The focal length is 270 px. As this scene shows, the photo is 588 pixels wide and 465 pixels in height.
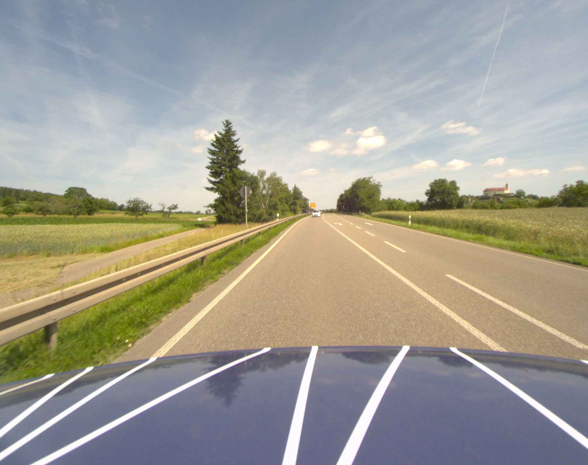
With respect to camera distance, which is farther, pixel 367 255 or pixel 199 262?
pixel 367 255

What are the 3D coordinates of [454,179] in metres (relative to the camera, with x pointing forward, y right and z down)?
(64.39, 40.75, -13.29)

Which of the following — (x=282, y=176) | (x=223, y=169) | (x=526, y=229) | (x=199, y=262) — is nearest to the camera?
(x=199, y=262)

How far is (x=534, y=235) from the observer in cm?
1138

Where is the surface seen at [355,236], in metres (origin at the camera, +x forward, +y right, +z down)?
(15.86, 3.70, 0.22)

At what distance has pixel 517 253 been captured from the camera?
29.5 ft

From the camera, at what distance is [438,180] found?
65.6 metres

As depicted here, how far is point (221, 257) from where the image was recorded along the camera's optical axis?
9.42m

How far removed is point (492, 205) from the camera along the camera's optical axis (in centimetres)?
6512

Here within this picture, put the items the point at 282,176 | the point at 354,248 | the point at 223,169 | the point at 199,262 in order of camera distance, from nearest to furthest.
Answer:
1. the point at 199,262
2. the point at 354,248
3. the point at 223,169
4. the point at 282,176

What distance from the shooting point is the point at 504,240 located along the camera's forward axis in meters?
12.8

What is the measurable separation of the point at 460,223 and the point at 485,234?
283cm

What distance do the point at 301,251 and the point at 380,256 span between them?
10.5 feet

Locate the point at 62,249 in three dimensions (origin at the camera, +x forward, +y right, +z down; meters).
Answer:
(22.68, -17.90, 1.22)

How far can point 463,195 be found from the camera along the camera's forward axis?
2469 inches

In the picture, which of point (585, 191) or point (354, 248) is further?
point (585, 191)

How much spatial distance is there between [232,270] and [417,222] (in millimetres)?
22701

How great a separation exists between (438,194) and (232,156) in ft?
162

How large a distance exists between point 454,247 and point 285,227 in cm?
1480

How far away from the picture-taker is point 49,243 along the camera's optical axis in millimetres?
22927

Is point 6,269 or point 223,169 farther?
point 223,169

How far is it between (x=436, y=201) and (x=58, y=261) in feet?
225

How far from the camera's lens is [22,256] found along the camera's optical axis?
22.1m
